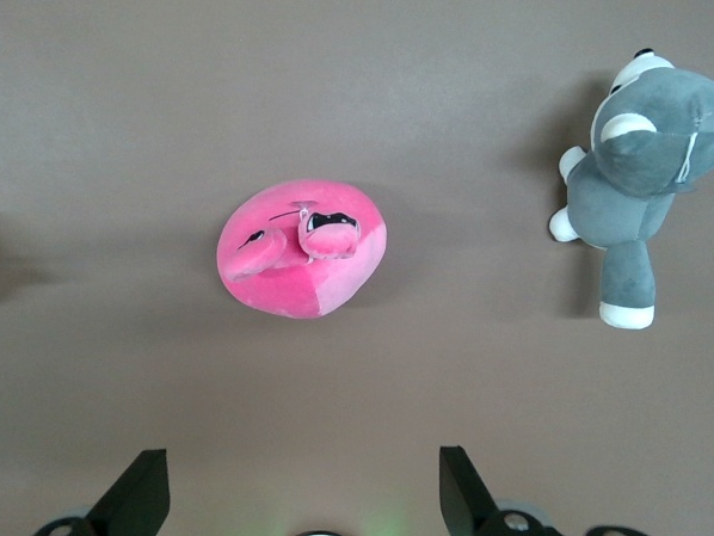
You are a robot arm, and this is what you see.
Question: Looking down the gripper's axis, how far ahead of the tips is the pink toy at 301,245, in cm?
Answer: 25

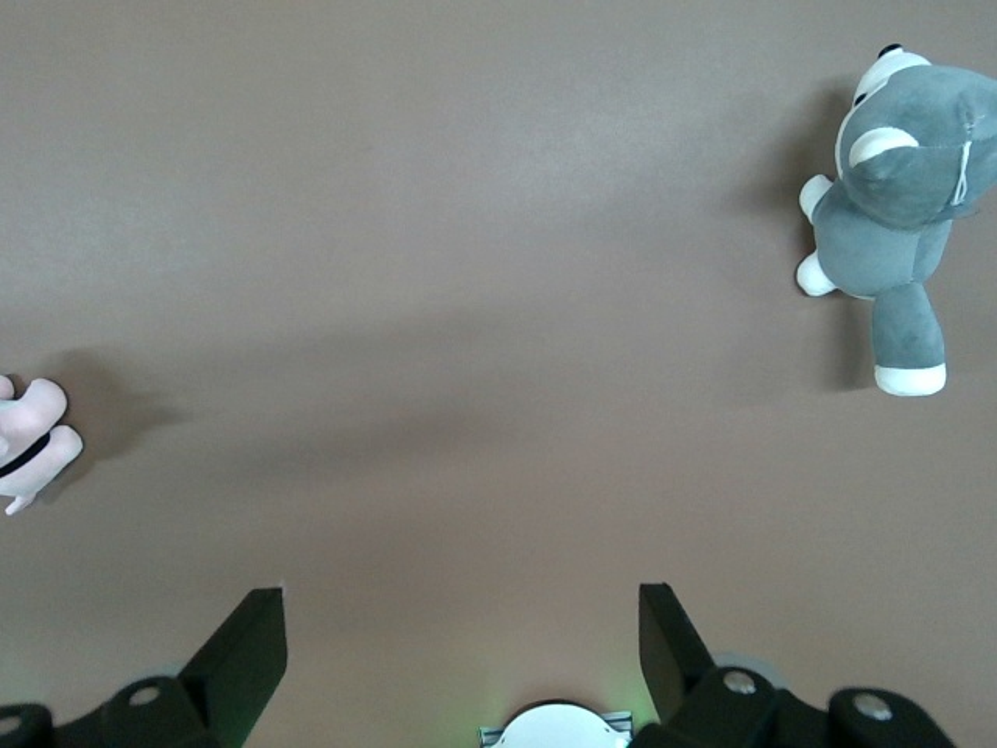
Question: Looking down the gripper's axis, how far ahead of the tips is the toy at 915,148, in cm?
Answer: 27

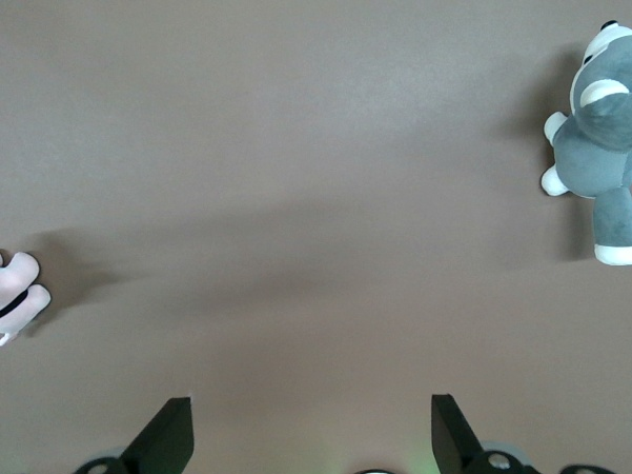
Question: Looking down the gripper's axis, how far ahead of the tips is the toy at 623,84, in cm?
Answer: 26

